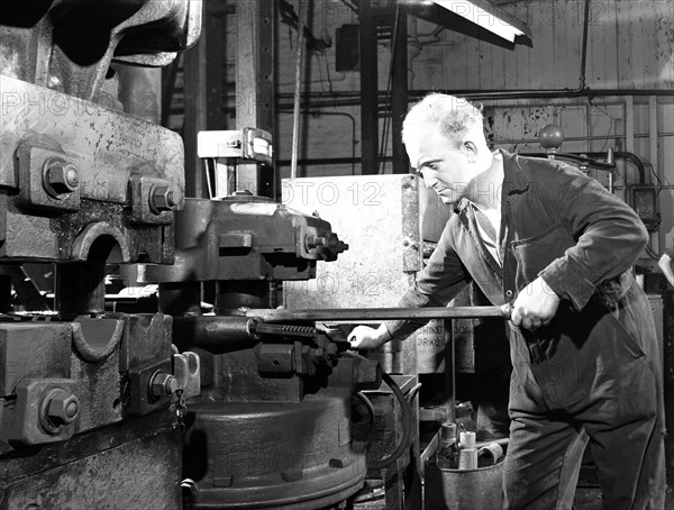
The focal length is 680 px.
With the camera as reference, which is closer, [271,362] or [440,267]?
[271,362]

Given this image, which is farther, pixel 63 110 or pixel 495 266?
pixel 495 266

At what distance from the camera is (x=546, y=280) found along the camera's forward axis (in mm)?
1413

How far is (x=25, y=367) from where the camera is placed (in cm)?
73

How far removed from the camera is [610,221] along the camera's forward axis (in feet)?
4.81

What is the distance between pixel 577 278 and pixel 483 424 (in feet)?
6.67

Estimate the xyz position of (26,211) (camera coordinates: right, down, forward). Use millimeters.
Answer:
(-353, -49, 774)

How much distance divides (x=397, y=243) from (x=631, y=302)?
82 centimetres

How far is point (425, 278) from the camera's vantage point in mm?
1889

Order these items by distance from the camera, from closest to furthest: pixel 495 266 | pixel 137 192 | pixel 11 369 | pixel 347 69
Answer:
pixel 11 369, pixel 137 192, pixel 495 266, pixel 347 69

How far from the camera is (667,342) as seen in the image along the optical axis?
3570mm

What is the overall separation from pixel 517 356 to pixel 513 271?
9.2 inches

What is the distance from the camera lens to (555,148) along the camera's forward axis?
3.34m

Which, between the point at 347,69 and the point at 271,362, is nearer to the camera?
the point at 271,362

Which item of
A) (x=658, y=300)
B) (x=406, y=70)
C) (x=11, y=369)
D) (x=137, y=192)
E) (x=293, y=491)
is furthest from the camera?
(x=406, y=70)

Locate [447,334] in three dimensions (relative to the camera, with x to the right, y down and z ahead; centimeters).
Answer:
(42, 30, 255)

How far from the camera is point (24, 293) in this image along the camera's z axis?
2836 millimetres

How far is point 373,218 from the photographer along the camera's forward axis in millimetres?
2256

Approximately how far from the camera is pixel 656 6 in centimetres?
429

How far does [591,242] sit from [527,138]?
3.26m

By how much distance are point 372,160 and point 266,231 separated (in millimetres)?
3375

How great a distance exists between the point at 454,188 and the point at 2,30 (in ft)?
3.35

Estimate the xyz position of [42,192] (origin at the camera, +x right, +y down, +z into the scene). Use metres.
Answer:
(-0.33, -0.07, 0.77)
